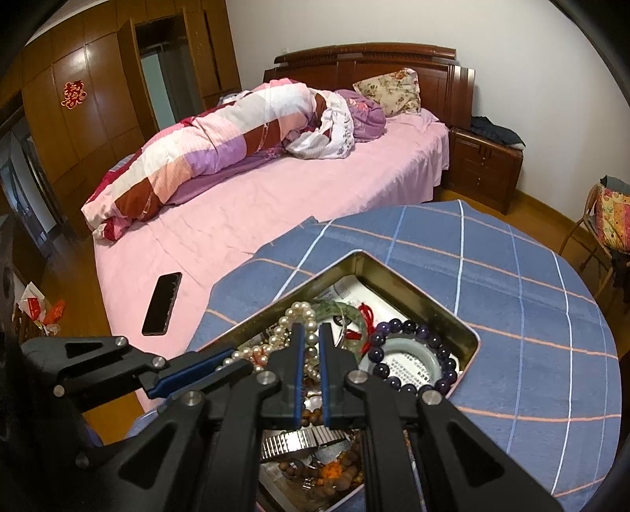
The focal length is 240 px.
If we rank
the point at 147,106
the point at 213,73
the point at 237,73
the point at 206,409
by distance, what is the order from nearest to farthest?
the point at 206,409 < the point at 147,106 < the point at 213,73 < the point at 237,73

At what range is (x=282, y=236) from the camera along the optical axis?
0.559 meters

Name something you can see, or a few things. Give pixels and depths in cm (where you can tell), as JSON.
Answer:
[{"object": "open metal tin", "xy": [468, 338], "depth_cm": 15.8}, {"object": "pearl necklace", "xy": [299, 312]}, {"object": "pale jade bangle", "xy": [431, 360]}, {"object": "black phone", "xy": [162, 303], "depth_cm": 45.3}, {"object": "metal watch band", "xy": [299, 440]}, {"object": "rolled quilt", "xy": [221, 149], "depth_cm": 74.9}]

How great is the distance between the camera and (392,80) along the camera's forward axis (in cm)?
118.4

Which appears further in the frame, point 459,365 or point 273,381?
point 459,365

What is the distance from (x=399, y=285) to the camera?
209 mm

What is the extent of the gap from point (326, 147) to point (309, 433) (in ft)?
3.027

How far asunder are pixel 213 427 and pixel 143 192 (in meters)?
0.862

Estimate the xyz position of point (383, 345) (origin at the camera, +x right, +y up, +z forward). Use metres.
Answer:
(0.065, -0.064, 0.189)

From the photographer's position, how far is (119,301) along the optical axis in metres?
0.490

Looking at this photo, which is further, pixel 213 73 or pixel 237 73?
pixel 237 73

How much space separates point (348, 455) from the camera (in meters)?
0.123

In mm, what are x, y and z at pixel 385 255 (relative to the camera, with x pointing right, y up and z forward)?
(93, 16, 275)

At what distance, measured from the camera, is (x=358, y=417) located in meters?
0.065

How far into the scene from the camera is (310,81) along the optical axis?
1.683 meters

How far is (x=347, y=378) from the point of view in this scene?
7.7 centimetres

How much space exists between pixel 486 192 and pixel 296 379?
69.25 inches

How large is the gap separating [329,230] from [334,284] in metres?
0.095
